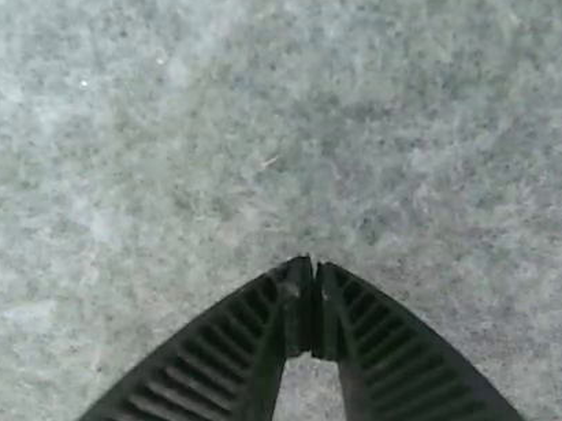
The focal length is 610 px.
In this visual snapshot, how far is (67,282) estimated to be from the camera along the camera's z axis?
13.4cm

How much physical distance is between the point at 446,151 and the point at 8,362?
10.2 cm

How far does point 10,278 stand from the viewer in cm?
13.5

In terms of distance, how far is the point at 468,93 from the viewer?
0.12m

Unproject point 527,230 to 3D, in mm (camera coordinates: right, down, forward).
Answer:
(51, 4, 123)

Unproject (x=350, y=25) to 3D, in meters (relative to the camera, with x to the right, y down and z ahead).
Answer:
(0.013, -0.035, 0.115)

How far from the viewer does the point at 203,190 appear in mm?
126

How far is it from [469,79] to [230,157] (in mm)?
49

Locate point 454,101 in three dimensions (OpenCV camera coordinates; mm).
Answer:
(34, -21, 117)

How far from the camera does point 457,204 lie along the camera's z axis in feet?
0.40

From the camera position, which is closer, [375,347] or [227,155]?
[375,347]

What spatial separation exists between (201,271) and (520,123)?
0.07m

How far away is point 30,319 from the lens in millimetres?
137

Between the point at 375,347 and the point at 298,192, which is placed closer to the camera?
the point at 375,347

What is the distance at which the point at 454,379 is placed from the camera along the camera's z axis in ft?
0.30

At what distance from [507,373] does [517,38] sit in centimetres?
7.2

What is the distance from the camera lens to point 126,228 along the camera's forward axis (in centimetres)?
12.9

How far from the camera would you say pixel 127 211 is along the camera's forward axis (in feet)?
0.42

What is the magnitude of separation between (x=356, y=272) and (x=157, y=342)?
4.4 centimetres

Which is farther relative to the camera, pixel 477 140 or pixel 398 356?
pixel 477 140
